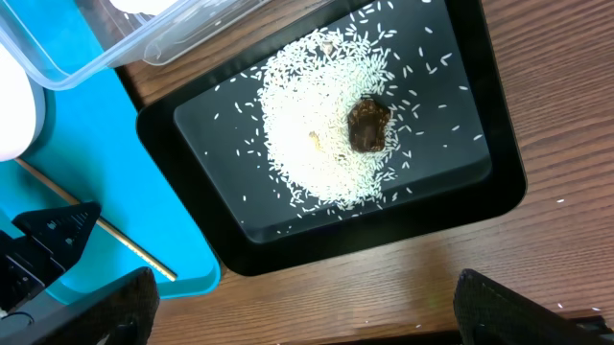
**Is the black tray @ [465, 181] further left than the gripper is?**
no

**What forward advance puts the fingertips level with the black tray in centimeters? Round it.**
approximately 17 centimetres

